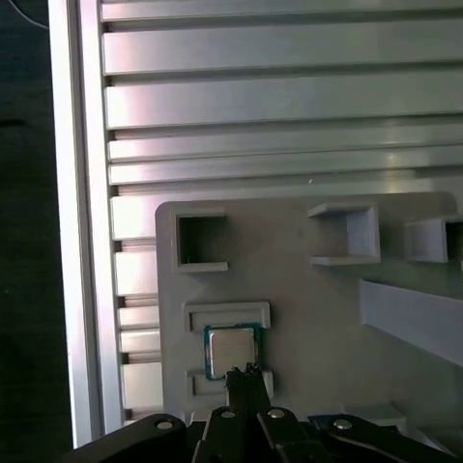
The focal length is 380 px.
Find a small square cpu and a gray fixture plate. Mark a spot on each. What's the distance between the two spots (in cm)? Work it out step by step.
Small square cpu: pixel (232, 345), depth ≈ 25.3 cm
Gray fixture plate: pixel (329, 361), depth ≈ 26.9 cm
Difference across the image ≈ 7.1 cm
Depth difference = 26.9 - 25.3 = 1.6 cm
Straight-line distance = sqrt(difference across the image^2 + depth difference^2) = sqrt(7.1^2 + 1.6^2) = 7.3 cm
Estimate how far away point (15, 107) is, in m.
1.13
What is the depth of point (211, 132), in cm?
27.9
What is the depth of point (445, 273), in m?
0.28
